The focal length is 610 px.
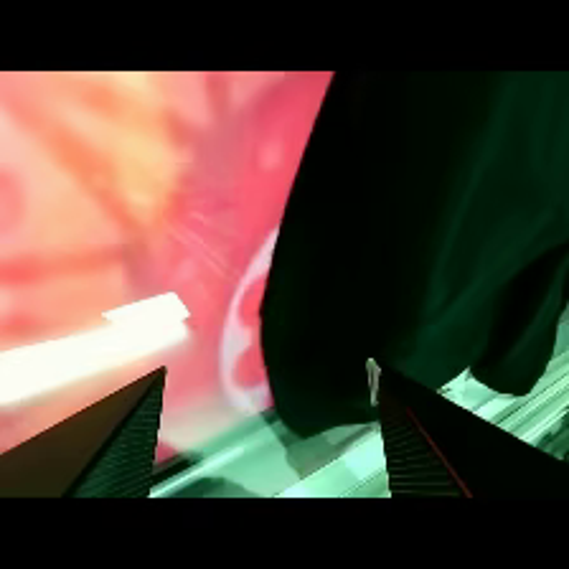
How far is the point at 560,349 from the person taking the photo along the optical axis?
45.9 cm

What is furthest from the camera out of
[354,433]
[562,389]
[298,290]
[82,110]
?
[562,389]

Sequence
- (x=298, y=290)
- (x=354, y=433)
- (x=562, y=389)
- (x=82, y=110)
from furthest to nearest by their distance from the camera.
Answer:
1. (x=562, y=389)
2. (x=354, y=433)
3. (x=298, y=290)
4. (x=82, y=110)

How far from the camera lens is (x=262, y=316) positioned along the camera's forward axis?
212 millimetres

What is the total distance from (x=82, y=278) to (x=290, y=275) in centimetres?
7.7

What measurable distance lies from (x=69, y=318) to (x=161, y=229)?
0.034 metres

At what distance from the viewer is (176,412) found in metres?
0.210

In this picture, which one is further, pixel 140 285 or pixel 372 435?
pixel 372 435

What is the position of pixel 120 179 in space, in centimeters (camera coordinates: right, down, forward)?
(-3.5, -2.8, 14.8)

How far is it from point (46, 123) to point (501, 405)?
15.51 inches

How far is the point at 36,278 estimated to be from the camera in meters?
0.149

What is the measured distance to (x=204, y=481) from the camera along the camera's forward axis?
24.4 centimetres

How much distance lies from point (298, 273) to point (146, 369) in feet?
0.204

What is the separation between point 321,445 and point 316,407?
0.134ft

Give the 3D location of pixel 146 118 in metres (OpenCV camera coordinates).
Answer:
(-0.028, -0.042, 0.144)

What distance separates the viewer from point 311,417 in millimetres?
265

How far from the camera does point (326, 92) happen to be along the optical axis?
0.177 meters

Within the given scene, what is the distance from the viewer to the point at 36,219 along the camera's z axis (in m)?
0.141

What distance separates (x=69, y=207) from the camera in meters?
0.144

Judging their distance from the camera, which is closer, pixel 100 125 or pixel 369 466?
pixel 100 125

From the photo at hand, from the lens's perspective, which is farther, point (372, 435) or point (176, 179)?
point (372, 435)

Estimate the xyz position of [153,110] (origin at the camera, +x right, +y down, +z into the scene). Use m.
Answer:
(-0.026, -0.044, 0.144)

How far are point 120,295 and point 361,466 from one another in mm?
213
